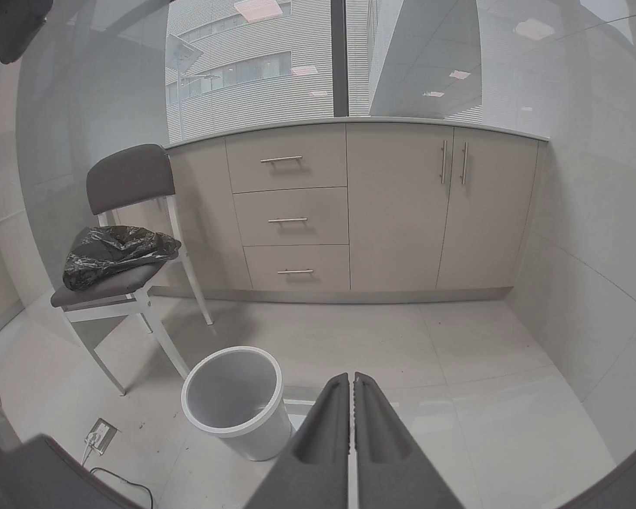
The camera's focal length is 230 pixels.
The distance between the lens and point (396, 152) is 0.696 metres.
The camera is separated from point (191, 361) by 0.797 metres.
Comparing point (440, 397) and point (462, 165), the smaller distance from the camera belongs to point (440, 397).
